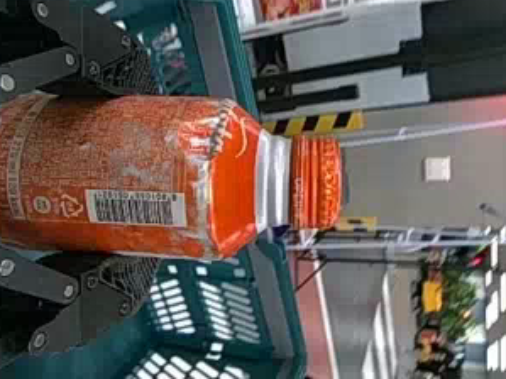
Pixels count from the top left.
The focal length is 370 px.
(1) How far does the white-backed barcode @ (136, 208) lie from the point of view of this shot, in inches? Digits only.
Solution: 4.9
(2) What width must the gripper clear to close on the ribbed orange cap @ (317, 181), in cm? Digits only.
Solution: 2.1
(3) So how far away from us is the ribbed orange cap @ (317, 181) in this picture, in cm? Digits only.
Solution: 14.3
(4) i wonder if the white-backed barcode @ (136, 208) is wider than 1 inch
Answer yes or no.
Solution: no
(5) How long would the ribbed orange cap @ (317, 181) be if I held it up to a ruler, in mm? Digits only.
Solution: 38
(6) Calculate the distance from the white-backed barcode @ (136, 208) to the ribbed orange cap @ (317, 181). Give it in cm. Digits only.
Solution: 6.6
